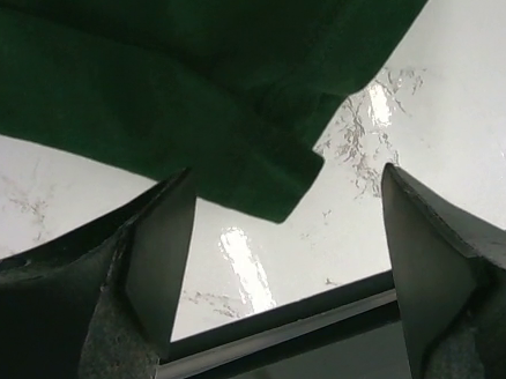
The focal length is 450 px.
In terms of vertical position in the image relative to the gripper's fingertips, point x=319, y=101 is further up.
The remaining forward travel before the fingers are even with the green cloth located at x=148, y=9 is 5 cm.
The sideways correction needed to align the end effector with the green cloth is 5 cm to the left.
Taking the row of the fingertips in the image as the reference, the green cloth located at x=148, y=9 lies above it.
